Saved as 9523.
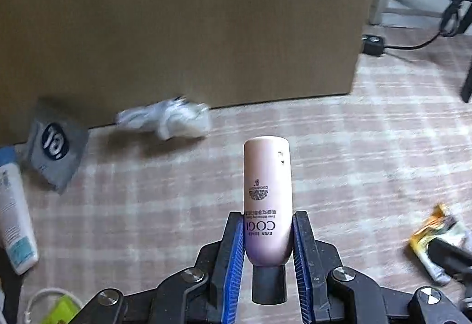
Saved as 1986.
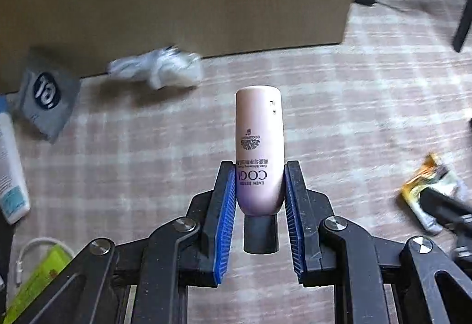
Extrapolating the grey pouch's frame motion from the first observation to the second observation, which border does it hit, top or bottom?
Top
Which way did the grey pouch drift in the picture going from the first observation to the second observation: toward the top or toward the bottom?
Toward the top
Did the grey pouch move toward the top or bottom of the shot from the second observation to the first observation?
Bottom
